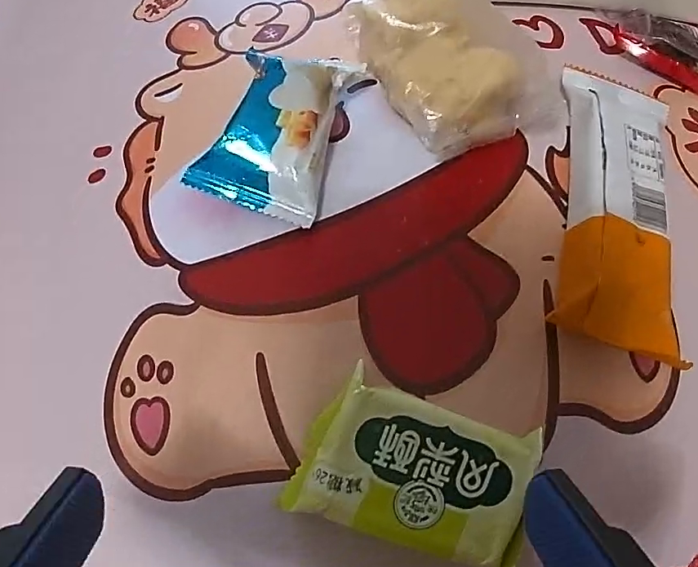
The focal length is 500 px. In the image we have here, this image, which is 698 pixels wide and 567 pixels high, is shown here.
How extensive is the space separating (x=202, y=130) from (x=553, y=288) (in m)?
0.16

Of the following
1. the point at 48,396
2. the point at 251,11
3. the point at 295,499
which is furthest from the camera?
the point at 251,11

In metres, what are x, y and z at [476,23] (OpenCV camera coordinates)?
(0.053, -0.105, 0.179)

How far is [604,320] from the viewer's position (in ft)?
0.47

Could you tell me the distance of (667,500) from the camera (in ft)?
0.44

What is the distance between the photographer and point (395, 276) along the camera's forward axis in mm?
172

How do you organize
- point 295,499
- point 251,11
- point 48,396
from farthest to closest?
point 251,11 > point 48,396 > point 295,499

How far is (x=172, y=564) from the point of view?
0.13 m

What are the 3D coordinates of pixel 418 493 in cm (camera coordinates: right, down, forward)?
(1.9, 5.6, 12.6)

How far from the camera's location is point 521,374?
0.16 meters

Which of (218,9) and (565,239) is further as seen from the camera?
(218,9)

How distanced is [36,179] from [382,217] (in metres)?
0.16

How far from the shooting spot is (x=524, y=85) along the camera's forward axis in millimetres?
167

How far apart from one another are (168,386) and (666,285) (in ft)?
0.57

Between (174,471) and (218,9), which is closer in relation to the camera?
(174,471)

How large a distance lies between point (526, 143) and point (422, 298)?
8.5 cm

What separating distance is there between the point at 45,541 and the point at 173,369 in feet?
0.30

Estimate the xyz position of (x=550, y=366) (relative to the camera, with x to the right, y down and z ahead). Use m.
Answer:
(0.067, 0.026, 0.156)

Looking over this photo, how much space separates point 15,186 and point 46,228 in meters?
0.04

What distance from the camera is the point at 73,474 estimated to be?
0.299 feet

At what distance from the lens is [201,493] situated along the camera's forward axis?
0.14 metres

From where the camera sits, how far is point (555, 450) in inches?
5.70

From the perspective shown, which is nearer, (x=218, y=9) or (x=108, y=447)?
(x=108, y=447)
